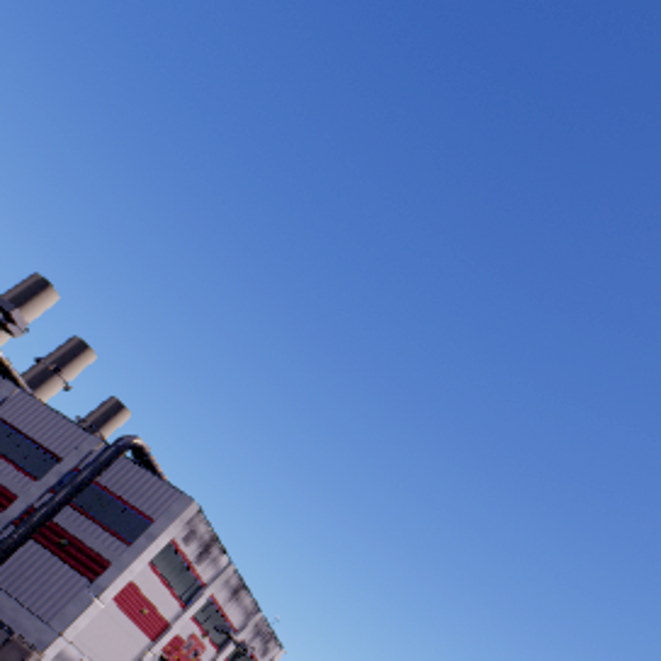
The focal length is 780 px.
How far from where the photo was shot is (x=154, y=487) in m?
49.0

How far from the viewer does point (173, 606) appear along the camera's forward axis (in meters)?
50.2

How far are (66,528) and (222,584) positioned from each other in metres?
11.2

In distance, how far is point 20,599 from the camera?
148 feet

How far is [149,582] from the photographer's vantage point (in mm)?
47406

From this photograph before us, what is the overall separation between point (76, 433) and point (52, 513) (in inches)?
278

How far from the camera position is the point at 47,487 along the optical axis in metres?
50.1

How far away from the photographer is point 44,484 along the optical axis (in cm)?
5022

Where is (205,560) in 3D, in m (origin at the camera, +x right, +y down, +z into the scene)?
(-7.72, 15.40, 50.96)

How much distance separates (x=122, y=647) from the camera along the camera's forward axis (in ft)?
157

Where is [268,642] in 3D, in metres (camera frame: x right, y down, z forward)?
(-4.84, 26.10, 62.37)

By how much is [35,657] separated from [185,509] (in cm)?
1268

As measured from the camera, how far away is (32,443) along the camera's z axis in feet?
174

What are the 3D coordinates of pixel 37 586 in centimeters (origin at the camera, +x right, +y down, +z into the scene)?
(-1584, 1490, 4550)

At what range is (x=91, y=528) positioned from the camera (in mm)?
47683
